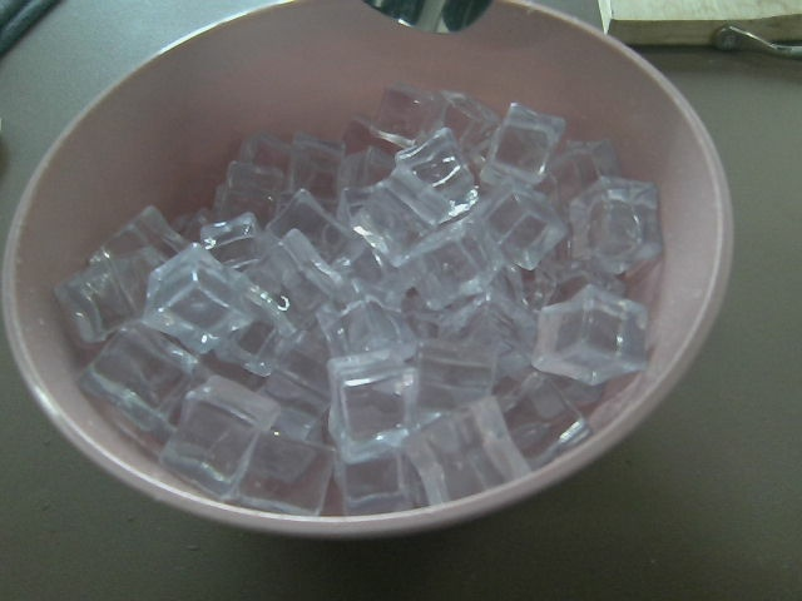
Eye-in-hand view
1. Jaw opening for the ice @ (585, 356)? I need it in inches.
1.1 in.
